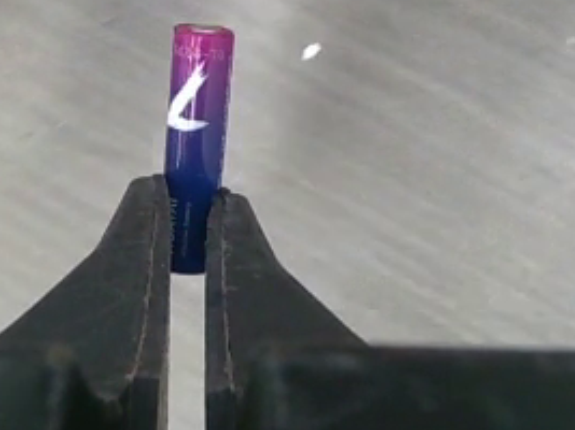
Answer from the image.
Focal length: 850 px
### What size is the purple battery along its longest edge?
0.040 meters

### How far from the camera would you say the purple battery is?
0.131 meters

